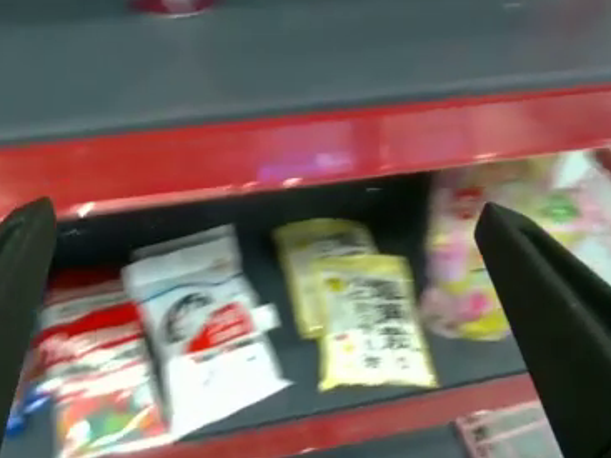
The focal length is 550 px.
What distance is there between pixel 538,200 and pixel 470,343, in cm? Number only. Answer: 20
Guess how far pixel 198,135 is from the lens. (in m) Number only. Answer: 0.30
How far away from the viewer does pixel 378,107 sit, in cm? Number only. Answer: 33
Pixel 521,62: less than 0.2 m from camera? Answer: No
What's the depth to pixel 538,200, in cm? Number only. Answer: 64
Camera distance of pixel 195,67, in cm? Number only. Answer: 34
